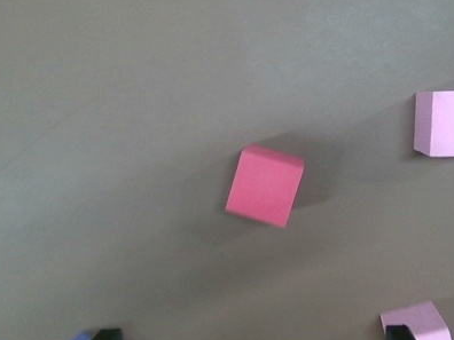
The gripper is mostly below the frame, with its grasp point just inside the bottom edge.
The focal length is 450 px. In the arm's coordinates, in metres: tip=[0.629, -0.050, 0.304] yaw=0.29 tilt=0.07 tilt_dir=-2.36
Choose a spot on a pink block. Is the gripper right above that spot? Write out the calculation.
Pink block: pixel (268, 174)
Going straight down, the gripper lands at: (289, 193)
Offset right in the image ≈ -0.020 m
Offset up in the image ≈ 0.018 m
Image right, in the arm's axes = (cos(yaw), sin(yaw)) = (cos(0.29), sin(0.29)) = (0.958, 0.286)
Image up, in the arm's axes = (-sin(yaw), cos(yaw)) = (-0.286, 0.958)
Move = offset right * image right + offset up * image up = -0.020 * (0.958, 0.286) + 0.018 * (-0.286, 0.958) = (-0.024, 0.012) m
New position = tip + move = (0.629, -0.050) + (-0.024, 0.012) = (0.605, -0.038) m
Length of the move = sqrt((-0.024)^2 + 0.012^2) = 0.027 m
Lined up (within 0.02 m)? 0.027 >= 0.02, so no
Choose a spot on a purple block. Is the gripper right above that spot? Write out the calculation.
Purple block: pixel (422, 317)
Going straight down, the gripper lands at: (289, 193)
Offset right in the image ≈ 0.138 m
Offset up in the image ≈ -0.143 m
Image right, in the arm's axes = (cos(yaw), sin(yaw)) = (cos(0.29), sin(0.29)) = (0.958, 0.286)
Image up, in the arm's axes = (-sin(yaw), cos(yaw)) = (-0.286, 0.958)
Move = offset right * image right + offset up * image up = 0.138 * (0.958, 0.286) + (-0.143) * (-0.286, 0.958) = (0.173, -0.098) m
New position = tip + move = (0.629, -0.050) + (0.173, -0.098) = (0.802, -0.148) m
Length of the move = sqrt(0.173^2 + (-0.098)^2) = 0.199 m
Lined up (within 0.02 m)? 0.199 >= 0.02, so no
